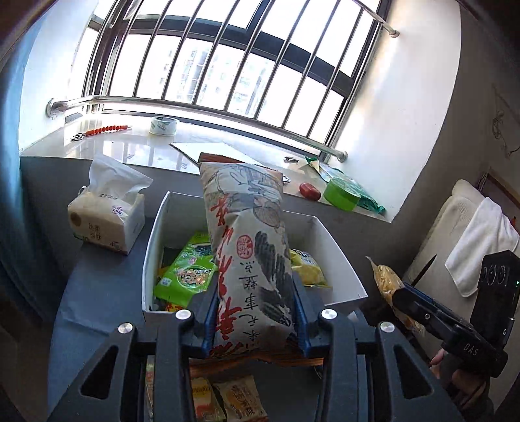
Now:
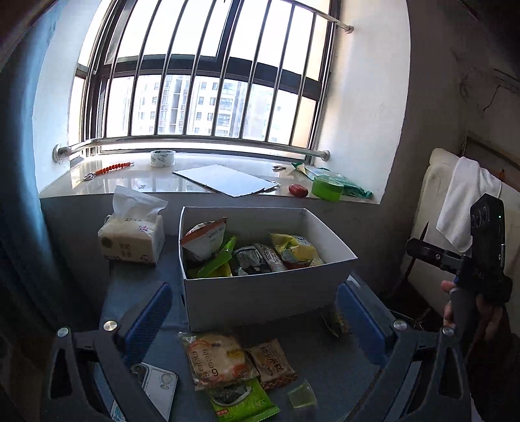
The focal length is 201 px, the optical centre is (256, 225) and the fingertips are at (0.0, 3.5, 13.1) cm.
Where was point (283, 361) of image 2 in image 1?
[256, 403]
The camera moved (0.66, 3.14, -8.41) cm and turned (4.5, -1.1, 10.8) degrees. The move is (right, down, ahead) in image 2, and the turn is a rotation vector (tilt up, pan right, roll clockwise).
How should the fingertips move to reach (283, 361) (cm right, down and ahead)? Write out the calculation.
Same point in image 1: (256, 403)
Lens distortion: too large to triangulate
Depth by eye: about 23.9 cm
Right of the camera: about 3.9 cm
Down from the camera: about 19.7 cm
Offset = (right, down, depth) - fingertips = (3.9, 19.7, 23.9) - (0.0, 3.5, 13.1) = (3.9, 16.2, 10.8) cm
Between the fingers? no
